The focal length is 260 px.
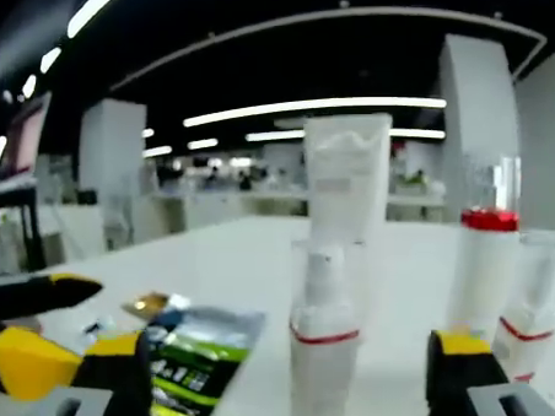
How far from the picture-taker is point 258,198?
9.899ft

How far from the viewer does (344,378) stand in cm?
9.2

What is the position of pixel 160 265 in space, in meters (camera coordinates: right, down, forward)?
(-0.220, 0.105, 0.446)

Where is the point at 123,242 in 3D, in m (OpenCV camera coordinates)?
(-2.030, 0.423, 2.989)

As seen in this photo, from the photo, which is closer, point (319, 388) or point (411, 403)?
point (319, 388)

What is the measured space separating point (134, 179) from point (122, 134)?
0.831 metres

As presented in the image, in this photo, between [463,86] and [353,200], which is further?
[463,86]

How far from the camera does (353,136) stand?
0.154 meters

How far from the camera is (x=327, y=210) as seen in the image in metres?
0.163

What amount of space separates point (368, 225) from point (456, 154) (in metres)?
2.753

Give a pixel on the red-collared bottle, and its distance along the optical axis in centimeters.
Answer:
[485,271], 11.9 centimeters

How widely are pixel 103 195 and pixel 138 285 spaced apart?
159.45 inches

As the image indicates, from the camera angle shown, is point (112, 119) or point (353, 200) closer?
point (353, 200)

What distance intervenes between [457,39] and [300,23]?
1.764 m

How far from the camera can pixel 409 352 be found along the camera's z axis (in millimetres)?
184

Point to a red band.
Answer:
(319,340)

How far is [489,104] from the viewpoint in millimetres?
1823

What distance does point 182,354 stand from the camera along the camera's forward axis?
19.1cm

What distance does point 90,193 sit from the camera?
345.1 cm
